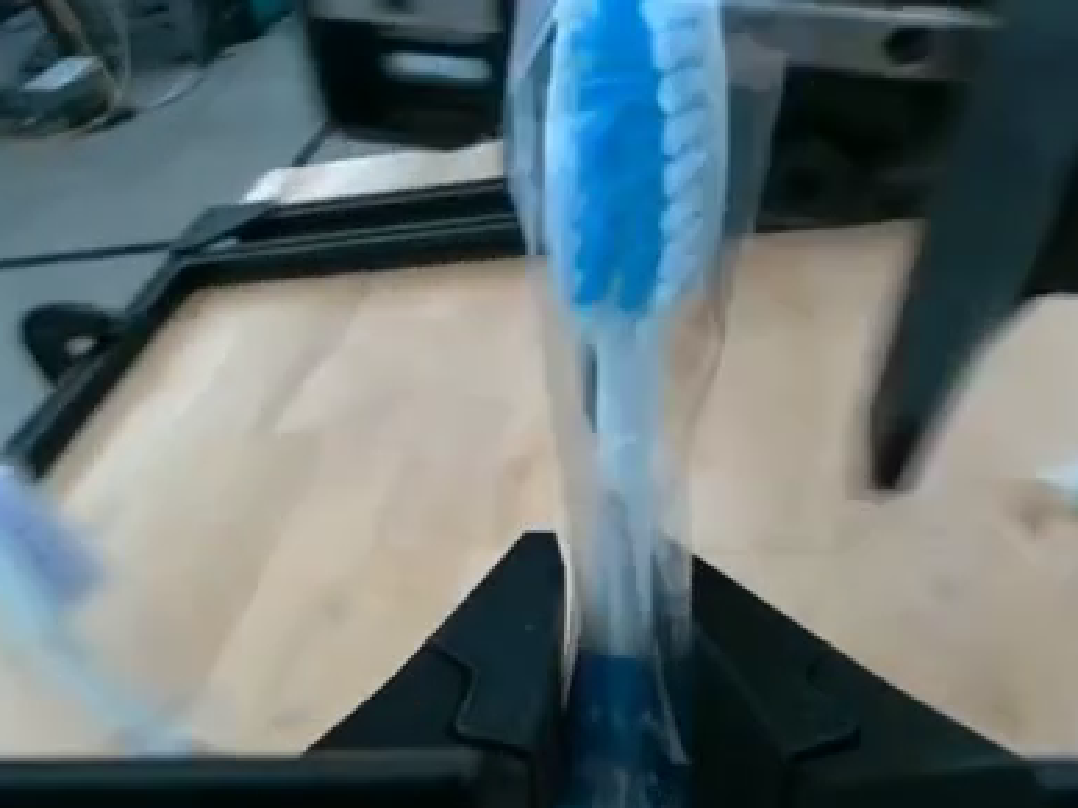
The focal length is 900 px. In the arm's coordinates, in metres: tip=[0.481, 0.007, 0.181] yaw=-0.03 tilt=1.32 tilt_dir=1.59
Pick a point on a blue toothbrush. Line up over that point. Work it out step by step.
Blue toothbrush: pixel (607, 231)
Spot straight below the gripper: below the picture
Error right in the picture ~ 0.008 m
Error up in the picture ~ -0.011 m, ignoring height (the point only appears above the landing spot because of the viewpoint)
Picture right, in the arm's axes = (cos(yaw), sin(yaw)) = (cos(-0.03), sin(-0.03)) = (1.000, -0.030)
Picture up, in the arm's axes = (-sin(yaw), cos(yaw)) = (0.030, 1.000)
Move = error right * picture right + error up * picture up = 0.008 * (1.000, -0.030) + (-0.011) * (0.030, 1.000) = (0.008, -0.011) m
Target = tip + move = (0.481, 0.007) + (0.008, -0.011) = (0.489, -0.004) m
Length of the move = sqrt(0.008**2 + (-0.011)**2) = 0.014 m
Lined up to begin with (within 0.02 m)? 0.014 < 0.02, so yes
